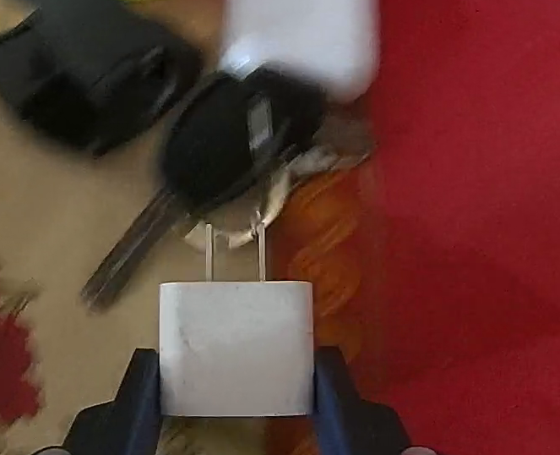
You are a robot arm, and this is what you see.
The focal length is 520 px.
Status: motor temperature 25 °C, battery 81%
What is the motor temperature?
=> The motor temperature is 25 °C.
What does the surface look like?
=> Red and tan, with an orange pattern
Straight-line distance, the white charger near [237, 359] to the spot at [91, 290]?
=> The white charger near [237, 359] and the spot at [91, 290] are 0.052 m apart.
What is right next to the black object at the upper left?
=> A key with a black head
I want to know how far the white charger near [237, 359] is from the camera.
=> The distance between the camera and the white charger near [237, 359] comes out to 0.110 m.
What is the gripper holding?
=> The gripper is holding a white charger with two metal prongs.
